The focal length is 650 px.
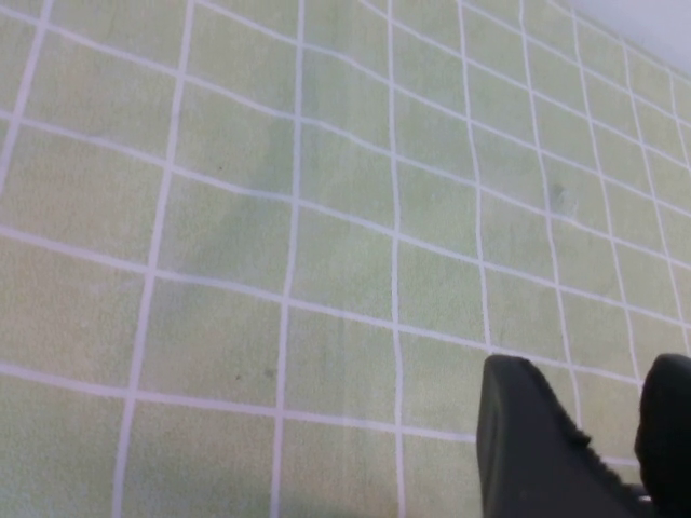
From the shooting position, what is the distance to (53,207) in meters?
0.203

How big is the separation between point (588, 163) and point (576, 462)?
1.067 ft

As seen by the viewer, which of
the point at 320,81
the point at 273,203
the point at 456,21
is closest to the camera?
the point at 273,203

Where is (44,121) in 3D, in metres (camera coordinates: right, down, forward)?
(-0.095, -0.047, 0.213)

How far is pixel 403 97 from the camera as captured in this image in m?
0.310

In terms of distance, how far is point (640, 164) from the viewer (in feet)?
1.308

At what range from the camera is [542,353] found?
290mm

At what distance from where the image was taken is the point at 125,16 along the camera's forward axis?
246 mm

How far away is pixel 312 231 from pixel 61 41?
0.110 metres

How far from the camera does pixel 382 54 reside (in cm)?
31.5

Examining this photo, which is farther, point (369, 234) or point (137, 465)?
point (369, 234)

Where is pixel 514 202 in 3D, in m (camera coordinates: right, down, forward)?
(0.086, -0.032, 0.322)

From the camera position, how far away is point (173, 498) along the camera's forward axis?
0.188m

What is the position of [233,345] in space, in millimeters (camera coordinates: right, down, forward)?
(-35, 26, 216)

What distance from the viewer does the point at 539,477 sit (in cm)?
7.2

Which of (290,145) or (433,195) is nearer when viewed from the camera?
(290,145)

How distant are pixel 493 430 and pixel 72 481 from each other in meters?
0.128

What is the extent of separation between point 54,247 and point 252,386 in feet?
0.244

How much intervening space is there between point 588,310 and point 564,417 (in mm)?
249

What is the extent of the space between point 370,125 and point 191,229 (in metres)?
0.105

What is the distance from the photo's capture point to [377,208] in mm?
273

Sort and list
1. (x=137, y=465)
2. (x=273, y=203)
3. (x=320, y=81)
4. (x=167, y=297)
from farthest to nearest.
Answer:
(x=320, y=81) → (x=273, y=203) → (x=167, y=297) → (x=137, y=465)

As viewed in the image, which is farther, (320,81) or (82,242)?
(320,81)
